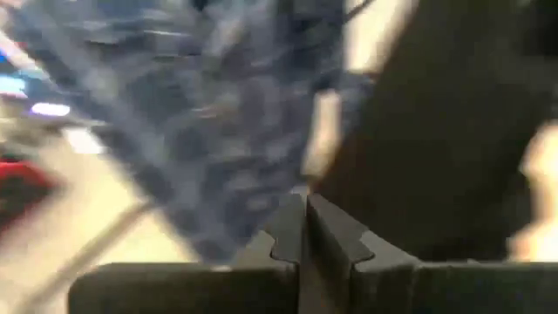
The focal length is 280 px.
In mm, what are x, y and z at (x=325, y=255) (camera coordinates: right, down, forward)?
(12, 27, 78)

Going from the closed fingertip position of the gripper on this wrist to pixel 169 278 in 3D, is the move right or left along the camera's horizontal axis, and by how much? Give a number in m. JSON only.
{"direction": "left", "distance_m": 0.024}

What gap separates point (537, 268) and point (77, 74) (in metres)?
0.388

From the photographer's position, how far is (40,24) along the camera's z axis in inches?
10.89

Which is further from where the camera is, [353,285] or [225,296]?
[353,285]

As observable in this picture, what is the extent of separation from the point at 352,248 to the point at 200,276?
40mm

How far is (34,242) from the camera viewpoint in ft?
4.331

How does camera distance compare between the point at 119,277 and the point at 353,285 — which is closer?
the point at 119,277

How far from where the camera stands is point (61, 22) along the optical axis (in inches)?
11.14

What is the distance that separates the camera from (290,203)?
94 mm

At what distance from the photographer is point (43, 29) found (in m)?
0.279

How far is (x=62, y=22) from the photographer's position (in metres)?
0.283

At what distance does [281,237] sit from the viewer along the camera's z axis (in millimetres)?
69

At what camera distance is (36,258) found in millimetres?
1271

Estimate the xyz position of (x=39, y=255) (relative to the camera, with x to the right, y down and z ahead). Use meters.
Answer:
(-1.108, 0.441, 1.281)

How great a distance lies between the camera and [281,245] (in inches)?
2.55

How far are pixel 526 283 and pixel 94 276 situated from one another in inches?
2.12

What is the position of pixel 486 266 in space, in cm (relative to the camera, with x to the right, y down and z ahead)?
(2.6, 1.3, 3.5)

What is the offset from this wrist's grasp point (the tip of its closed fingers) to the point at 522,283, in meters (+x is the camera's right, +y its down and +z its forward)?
(0.020, -0.004, -0.075)

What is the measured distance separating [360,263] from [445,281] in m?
0.024

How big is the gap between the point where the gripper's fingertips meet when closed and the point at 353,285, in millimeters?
52

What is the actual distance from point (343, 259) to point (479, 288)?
0.031 meters
